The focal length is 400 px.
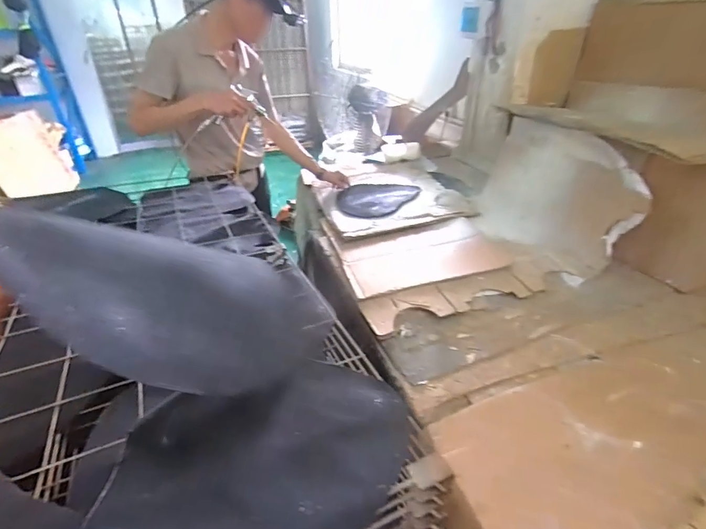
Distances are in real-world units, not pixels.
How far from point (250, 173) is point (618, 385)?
4.289 ft

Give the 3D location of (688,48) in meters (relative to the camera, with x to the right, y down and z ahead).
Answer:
(1.018, -0.657, 1.223)

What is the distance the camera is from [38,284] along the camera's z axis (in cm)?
28.0

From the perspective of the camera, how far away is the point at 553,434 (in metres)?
0.796

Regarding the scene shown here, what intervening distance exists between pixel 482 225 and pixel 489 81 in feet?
2.226

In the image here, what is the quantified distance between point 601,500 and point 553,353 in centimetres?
34.2

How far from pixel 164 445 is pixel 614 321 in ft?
3.364

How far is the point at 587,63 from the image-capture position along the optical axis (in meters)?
1.516

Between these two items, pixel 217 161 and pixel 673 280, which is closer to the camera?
pixel 673 280

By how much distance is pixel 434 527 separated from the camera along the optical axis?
0.445 meters

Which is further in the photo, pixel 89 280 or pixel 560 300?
pixel 560 300

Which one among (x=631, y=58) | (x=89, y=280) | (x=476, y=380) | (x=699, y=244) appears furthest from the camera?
(x=631, y=58)

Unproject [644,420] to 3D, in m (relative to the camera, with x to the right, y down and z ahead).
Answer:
(0.561, 0.300, 0.775)

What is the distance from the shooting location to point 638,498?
68.3 cm

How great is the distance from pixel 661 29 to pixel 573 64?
11.92 inches

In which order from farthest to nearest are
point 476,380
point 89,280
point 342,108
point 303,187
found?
point 342,108, point 303,187, point 476,380, point 89,280

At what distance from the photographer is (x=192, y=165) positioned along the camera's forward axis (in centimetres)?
148.8

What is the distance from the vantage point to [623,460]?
0.737 m

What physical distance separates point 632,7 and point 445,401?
145.3 cm

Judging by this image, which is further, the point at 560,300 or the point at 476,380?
the point at 560,300

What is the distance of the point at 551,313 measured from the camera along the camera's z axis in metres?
1.070

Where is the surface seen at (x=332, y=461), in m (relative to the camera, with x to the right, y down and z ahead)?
(-0.022, 0.207, 0.423)

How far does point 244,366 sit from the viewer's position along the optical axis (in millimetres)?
390
